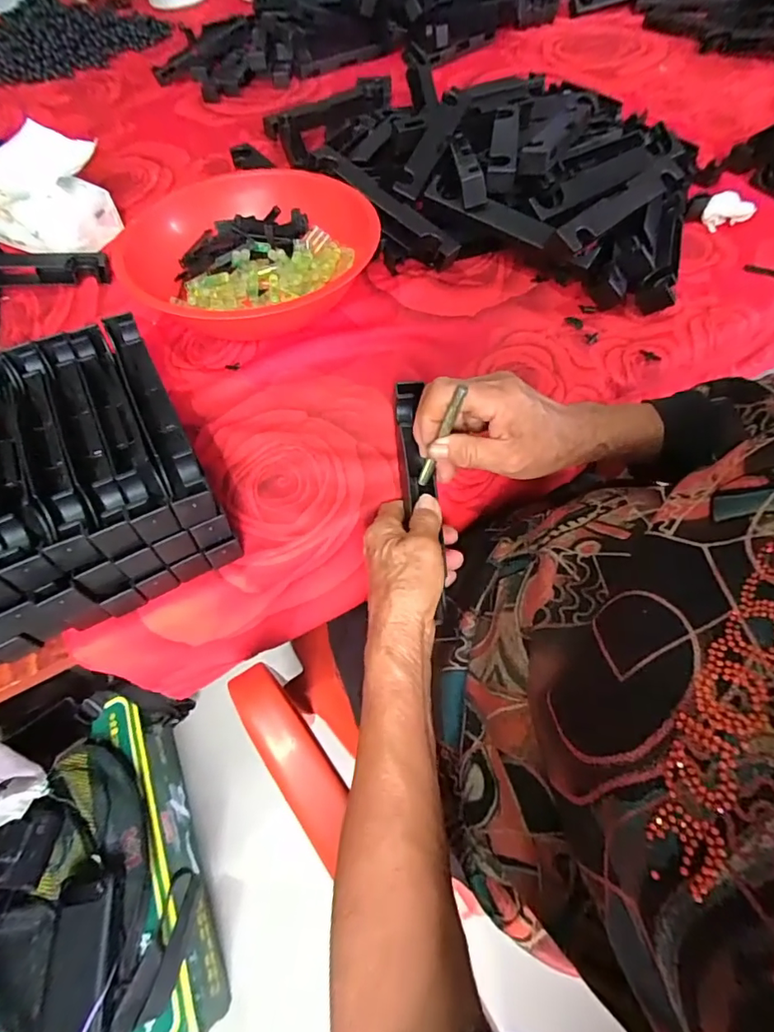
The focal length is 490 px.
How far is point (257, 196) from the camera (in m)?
0.465
